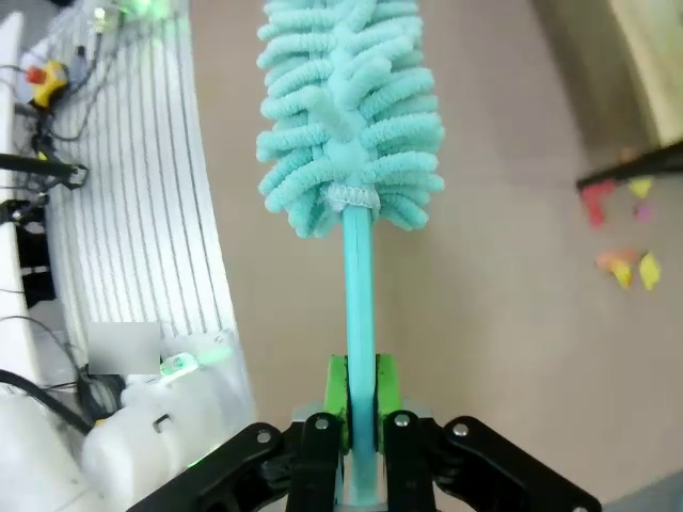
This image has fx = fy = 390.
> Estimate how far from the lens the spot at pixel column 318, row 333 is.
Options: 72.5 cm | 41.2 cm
41.2 cm
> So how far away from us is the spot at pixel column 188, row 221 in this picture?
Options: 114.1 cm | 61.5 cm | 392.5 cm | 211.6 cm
61.5 cm
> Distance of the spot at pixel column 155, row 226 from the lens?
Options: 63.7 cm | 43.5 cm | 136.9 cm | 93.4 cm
63.7 cm
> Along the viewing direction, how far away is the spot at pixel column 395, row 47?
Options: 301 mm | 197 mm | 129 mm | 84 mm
129 mm
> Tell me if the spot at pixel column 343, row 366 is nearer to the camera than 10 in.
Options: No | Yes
Yes
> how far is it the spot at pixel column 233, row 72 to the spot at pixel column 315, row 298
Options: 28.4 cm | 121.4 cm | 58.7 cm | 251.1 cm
28.4 cm
